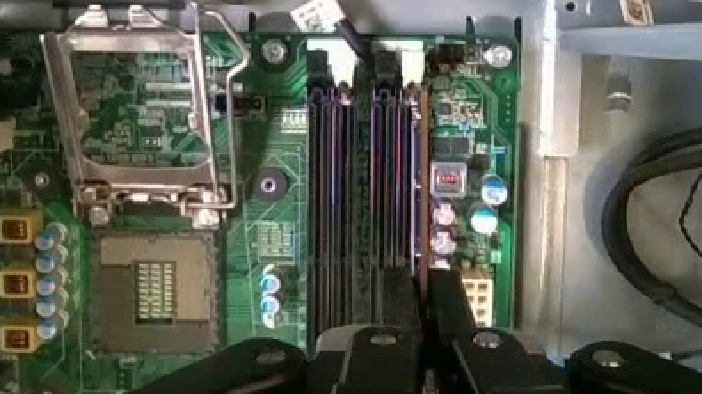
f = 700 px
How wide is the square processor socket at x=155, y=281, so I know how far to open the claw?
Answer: 4.1 cm
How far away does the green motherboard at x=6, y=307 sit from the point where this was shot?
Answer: 23.3 cm
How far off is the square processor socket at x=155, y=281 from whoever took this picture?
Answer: 23.2 cm
